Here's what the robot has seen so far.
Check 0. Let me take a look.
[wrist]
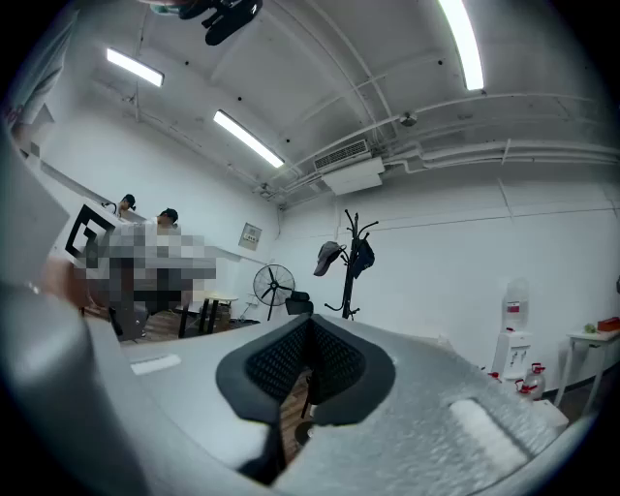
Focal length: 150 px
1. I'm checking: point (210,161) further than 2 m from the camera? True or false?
true
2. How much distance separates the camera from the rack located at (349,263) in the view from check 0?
Looking through the camera, the rack located at (349,263) in the view from check 0 is about 0.96 m away.
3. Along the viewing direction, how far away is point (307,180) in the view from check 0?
The photo places point (307,180) in the view from check 0 at a depth of 2.68 m.
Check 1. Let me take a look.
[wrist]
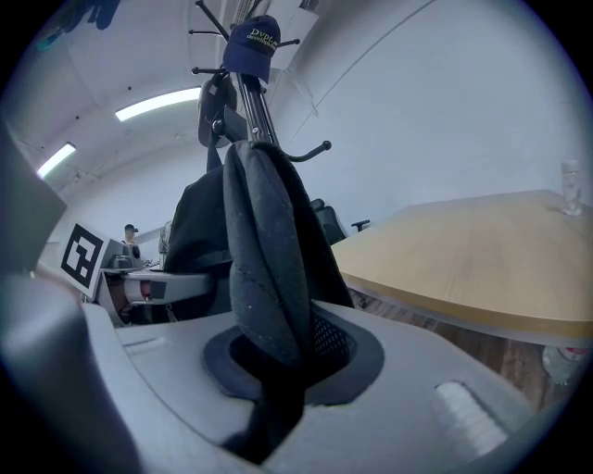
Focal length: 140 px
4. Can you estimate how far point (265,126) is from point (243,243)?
Between point (243,243) and point (265,126), the distance is 0.27 m.
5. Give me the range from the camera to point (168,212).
From where the picture was taken, point (168,212) is about 2.07 m away.
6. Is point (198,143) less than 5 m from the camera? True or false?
true
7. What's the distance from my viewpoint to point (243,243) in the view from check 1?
In camera coordinates, point (243,243) in the view from check 1 has a depth of 0.08 m.
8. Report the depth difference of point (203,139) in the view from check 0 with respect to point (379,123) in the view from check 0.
The difference in camera distance, point (203,139) in the view from check 0 minus point (379,123) in the view from check 0, is 0.75 m.
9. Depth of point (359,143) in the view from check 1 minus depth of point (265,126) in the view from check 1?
Relative to the camera, point (359,143) in the view from check 1 is deeper than point (265,126) in the view from check 1 by 0.85 m.
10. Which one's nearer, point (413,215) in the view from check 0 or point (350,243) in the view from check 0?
Comparing point (413,215) in the view from check 0 with point (350,243) in the view from check 0, the nearer to the camera is point (413,215) in the view from check 0.
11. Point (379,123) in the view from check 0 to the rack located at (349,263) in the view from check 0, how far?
The straight-line distance between point (379,123) in the view from check 0 and the rack located at (349,263) in the view from check 0 is 1.60 m.
